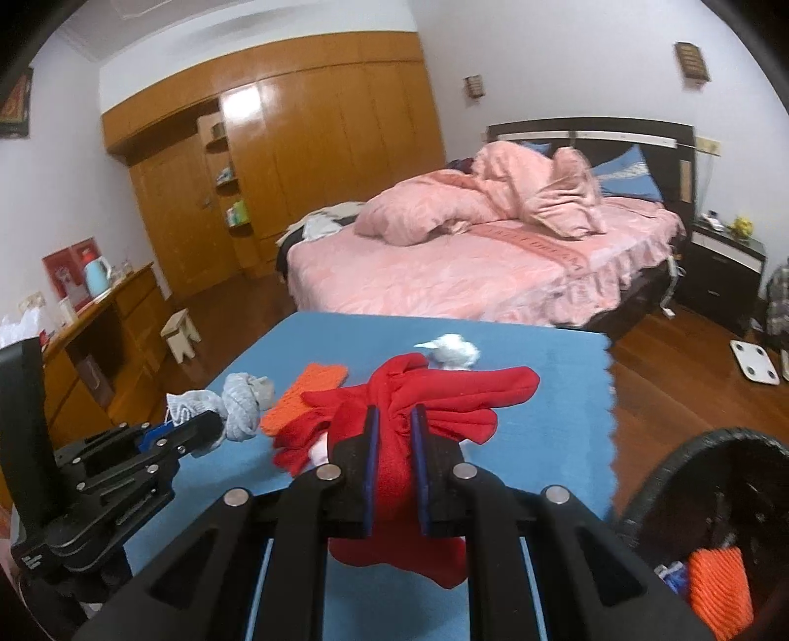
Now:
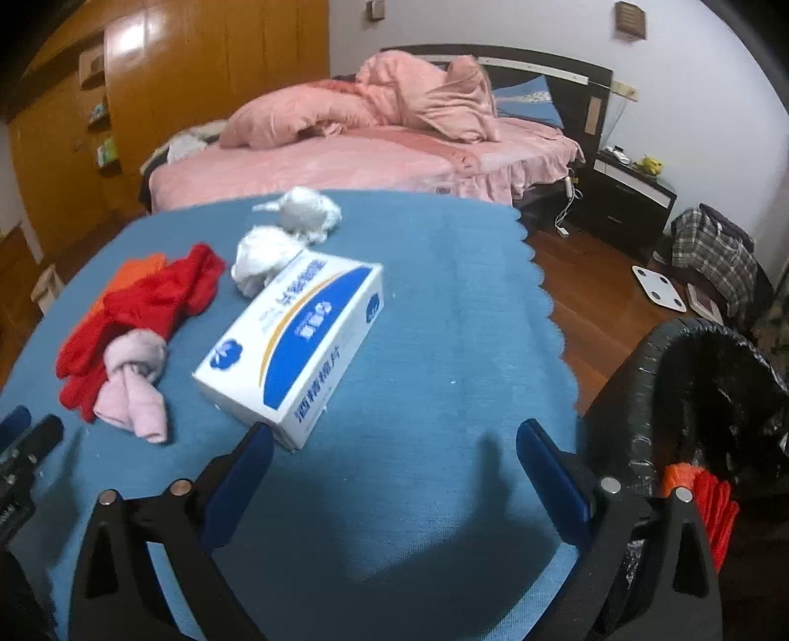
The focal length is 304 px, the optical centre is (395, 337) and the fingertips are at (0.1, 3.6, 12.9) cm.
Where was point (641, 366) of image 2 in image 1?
[657, 476]
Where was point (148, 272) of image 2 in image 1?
[336, 380]
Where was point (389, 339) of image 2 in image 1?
[501, 454]
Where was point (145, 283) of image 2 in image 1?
[340, 393]
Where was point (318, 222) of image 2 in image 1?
[463, 361]
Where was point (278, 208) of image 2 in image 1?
[434, 347]
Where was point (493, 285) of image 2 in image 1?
[574, 415]
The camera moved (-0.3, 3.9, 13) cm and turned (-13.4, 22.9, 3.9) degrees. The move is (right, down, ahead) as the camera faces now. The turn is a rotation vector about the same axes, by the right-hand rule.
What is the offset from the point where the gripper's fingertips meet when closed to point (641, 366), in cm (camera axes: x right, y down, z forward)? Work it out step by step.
Match in image 1: (657, 476)
Lens distortion: too large to triangulate
Estimated depth ≈ 13.9 cm
Right of the camera ≈ 15.0 cm
Down from the camera ≈ 1.8 cm
Offset = (right, down, depth) - fingertips = (15.0, 1.8, 13.9) - (0.1, 3.6, 12.9) = (14.9, -1.8, 1.0) cm
Would closing now pinch that exact spot? no
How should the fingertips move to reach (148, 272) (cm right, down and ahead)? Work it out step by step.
Match in image 1: (336, 380)
Lens distortion: too large to triangulate
Estimated depth ≈ 20.0 cm
Right of the camera ≈ -22.1 cm
Down from the camera ≈ -5.8 cm
Offset = (right, down, depth) - fingertips = (-22.1, -5.8, 20.0) - (0.1, 3.6, 12.9) = (-22.2, -9.4, 7.1) cm
Would closing now pinch that exact spot? no
